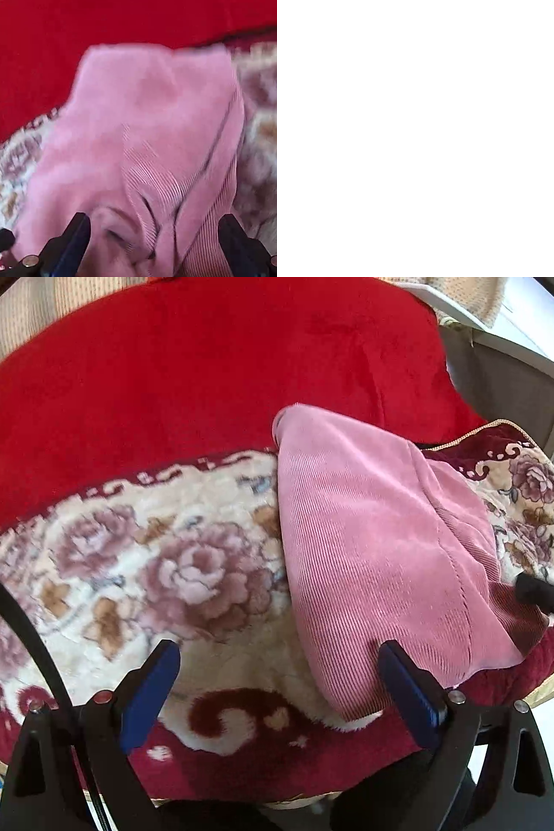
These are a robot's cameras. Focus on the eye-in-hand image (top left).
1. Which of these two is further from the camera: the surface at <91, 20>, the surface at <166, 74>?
The surface at <91, 20>
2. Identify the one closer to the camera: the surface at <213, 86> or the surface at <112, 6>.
The surface at <213, 86>
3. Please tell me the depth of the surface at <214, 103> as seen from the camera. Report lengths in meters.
~0.172 m
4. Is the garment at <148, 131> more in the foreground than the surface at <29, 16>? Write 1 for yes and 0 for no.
1
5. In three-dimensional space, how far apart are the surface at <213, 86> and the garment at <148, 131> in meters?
~0.070 m
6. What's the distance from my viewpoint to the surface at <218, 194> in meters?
~0.138 m
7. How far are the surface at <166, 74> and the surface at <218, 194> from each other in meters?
~0.126 m
